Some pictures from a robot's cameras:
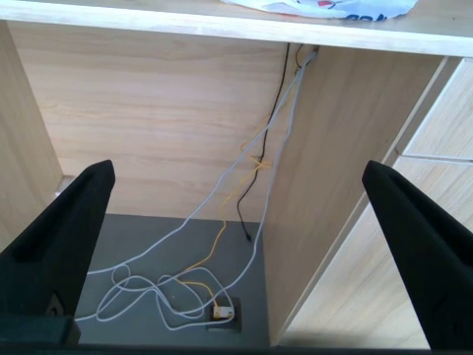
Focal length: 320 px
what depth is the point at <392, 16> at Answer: It's about 265 mm away.
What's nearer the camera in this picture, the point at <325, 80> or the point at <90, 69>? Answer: I'd say the point at <325, 80>.
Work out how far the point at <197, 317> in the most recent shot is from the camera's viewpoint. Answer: 757 mm or so.
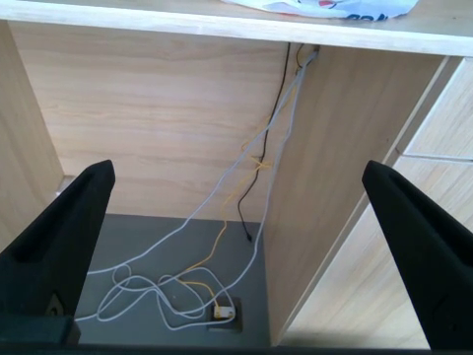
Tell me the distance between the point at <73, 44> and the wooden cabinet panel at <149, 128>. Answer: approx 213 mm
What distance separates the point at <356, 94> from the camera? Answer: I'd say 401 mm.
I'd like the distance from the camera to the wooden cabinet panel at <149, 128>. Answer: Around 689 mm.
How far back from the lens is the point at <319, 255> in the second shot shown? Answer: About 481 mm.
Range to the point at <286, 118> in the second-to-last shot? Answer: It's about 666 mm away.
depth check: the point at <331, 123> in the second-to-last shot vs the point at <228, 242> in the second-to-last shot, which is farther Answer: My answer is the point at <228, 242> in the second-to-last shot.
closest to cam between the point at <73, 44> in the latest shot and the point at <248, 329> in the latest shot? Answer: It looks like the point at <73, 44> in the latest shot is nearer.
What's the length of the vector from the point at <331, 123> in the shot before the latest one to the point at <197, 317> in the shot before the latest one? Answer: It's about 553 mm.
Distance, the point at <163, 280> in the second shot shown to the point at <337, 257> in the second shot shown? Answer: Looks like 511 mm.
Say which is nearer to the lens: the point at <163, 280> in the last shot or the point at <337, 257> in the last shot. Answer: The point at <337, 257> in the last shot.
